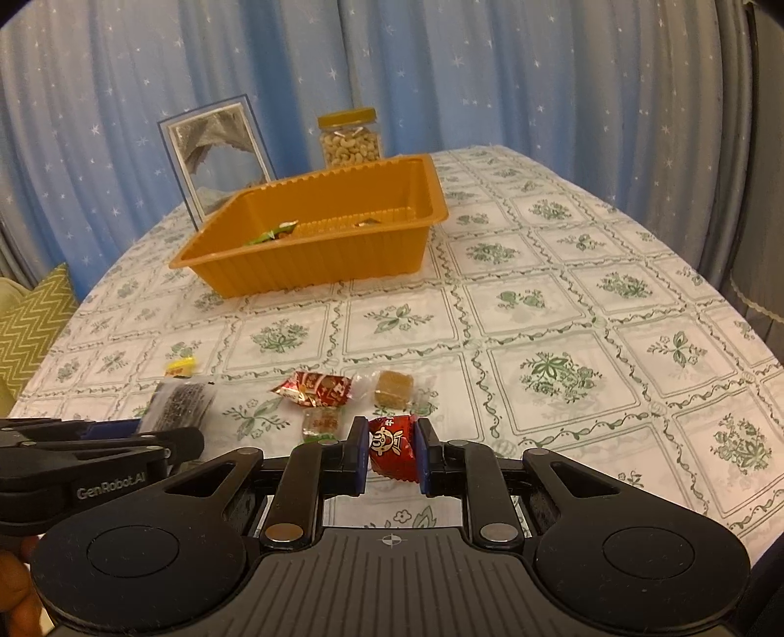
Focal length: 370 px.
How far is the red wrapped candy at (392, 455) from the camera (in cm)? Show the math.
True size ≈ 2.4 cm
Opposite edges: (391, 416), (394, 479)
Size in the image = √((394 - 391)² + (479 - 416)²) = 63 px
Depth = focal length · true size / size in the image = 370 · 2.4 / 63 = 14.1 cm
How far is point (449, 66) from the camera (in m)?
0.656
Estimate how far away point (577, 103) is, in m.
0.720
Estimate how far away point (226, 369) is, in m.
0.272
